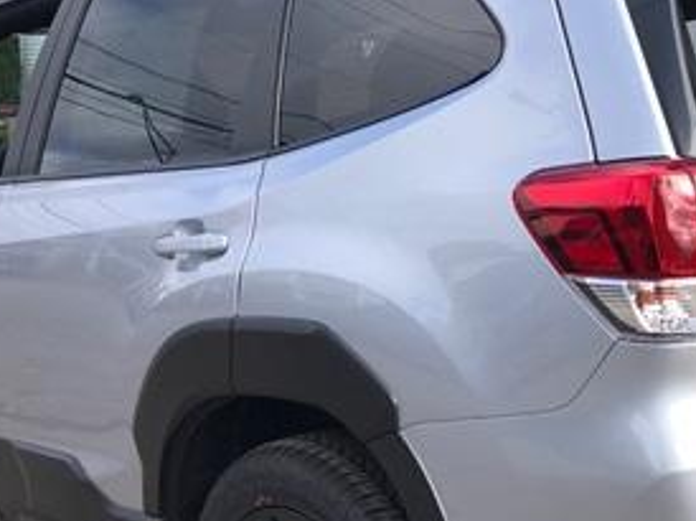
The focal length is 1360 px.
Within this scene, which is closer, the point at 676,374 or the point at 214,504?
the point at 676,374

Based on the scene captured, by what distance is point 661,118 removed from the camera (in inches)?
88.5

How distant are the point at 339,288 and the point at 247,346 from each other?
0.94ft

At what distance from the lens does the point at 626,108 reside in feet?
7.46

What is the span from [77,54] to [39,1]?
36cm

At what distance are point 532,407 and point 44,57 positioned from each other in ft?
6.41

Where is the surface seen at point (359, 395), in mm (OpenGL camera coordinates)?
(22, -252, -2539)

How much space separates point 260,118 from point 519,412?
992 mm

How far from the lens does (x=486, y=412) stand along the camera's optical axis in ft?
7.66

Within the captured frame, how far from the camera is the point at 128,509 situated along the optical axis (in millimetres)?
3235

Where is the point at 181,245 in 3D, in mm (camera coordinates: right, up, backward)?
(-355, 30, -2964)

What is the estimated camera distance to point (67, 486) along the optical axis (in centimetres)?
341

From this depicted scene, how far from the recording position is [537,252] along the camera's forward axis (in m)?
2.29

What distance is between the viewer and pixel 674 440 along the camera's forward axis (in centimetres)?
213

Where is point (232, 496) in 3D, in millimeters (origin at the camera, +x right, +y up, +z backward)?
(-246, -504, -2897)

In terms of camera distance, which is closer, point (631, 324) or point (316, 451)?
point (631, 324)

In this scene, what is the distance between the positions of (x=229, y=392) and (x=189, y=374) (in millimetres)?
127

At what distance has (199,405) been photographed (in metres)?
2.96

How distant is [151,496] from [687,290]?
1.50 m

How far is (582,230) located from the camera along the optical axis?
2.24 meters

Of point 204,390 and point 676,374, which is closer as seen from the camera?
point 676,374
